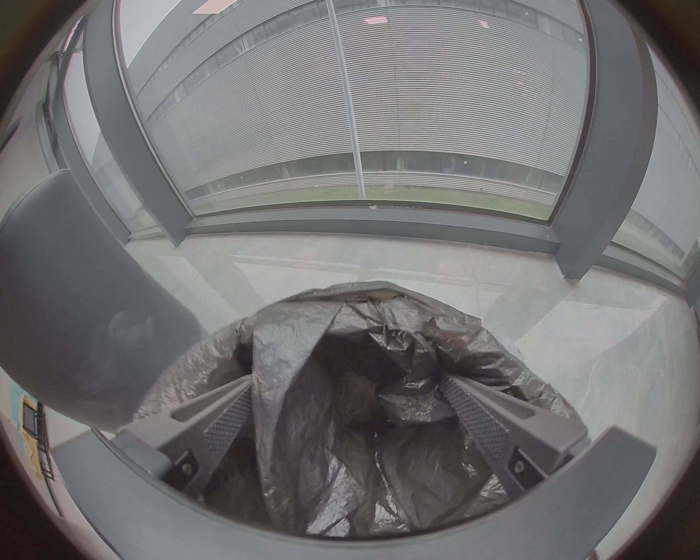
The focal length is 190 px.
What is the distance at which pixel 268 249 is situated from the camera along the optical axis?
0.533m

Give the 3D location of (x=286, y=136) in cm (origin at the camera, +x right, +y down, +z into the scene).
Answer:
(-16.6, -38.0, 40.9)

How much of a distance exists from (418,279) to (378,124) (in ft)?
1.171

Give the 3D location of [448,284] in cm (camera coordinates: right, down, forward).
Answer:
(20.4, 0.7, 36.3)

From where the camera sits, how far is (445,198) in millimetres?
436

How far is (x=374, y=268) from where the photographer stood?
16.59 inches

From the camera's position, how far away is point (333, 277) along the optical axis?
1.394 feet

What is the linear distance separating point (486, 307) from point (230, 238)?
31.59 inches

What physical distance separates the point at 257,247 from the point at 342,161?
35.3 centimetres

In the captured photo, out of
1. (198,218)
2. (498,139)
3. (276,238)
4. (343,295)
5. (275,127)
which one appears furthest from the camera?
(198,218)

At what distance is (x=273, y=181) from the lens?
529 millimetres

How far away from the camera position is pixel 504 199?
377 millimetres

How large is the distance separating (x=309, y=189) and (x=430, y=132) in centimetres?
35.8

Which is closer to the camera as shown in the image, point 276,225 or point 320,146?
point 320,146

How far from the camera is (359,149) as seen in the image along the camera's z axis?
0.402m

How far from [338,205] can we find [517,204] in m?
0.498

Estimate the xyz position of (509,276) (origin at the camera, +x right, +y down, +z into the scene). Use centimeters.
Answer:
(35.5, -1.0, 34.5)

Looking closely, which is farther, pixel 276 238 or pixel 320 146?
pixel 276 238

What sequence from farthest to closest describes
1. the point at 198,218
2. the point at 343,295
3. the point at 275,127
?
the point at 198,218 > the point at 275,127 > the point at 343,295

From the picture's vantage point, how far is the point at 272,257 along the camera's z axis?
508mm

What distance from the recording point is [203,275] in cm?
52.1

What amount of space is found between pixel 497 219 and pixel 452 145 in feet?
0.714

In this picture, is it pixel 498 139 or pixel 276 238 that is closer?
pixel 498 139
